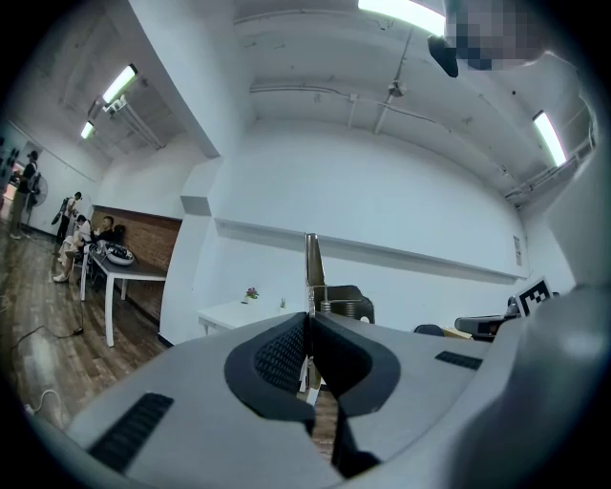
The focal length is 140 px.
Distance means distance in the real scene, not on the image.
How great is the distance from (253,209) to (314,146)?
3.456 ft

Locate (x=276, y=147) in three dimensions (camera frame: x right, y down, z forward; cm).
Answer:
(-35.7, -117.7, 154.8)

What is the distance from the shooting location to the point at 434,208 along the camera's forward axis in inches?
52.48

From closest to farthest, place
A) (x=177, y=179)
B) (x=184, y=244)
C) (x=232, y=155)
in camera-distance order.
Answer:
(x=184, y=244) < (x=232, y=155) < (x=177, y=179)

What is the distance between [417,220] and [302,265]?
4.311ft

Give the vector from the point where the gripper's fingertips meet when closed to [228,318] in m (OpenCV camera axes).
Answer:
(-0.481, 0.404, 0.658)

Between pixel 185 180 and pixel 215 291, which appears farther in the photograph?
pixel 185 180

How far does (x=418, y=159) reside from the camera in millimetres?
1503

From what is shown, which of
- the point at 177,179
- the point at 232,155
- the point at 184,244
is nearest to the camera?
the point at 184,244

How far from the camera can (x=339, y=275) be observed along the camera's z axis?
4.472ft

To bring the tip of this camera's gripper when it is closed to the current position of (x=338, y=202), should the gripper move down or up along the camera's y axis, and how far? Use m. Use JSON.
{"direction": "up", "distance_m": 0.454}

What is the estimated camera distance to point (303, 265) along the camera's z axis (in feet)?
4.580

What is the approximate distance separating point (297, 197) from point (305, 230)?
35.6 centimetres

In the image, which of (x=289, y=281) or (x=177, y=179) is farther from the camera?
(x=177, y=179)

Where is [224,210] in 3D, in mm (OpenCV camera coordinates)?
(-843, -350, 1370)

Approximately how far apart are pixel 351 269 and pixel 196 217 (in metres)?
1.741

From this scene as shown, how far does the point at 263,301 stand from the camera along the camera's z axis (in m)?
1.325

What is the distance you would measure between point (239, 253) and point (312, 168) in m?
1.202

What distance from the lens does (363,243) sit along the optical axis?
1280 millimetres

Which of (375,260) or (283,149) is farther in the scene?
(283,149)

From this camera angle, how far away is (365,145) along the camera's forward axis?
154.3cm

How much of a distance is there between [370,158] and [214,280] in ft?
7.439

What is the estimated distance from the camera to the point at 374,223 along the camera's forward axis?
1299 mm

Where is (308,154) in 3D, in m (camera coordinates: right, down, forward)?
(0.036, -1.038, 1.506)

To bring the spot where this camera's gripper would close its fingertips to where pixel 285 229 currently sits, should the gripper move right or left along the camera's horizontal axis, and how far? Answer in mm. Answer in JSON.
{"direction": "left", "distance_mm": 192}

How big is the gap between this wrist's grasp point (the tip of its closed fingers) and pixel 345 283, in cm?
133.0

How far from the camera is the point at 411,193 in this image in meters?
1.378
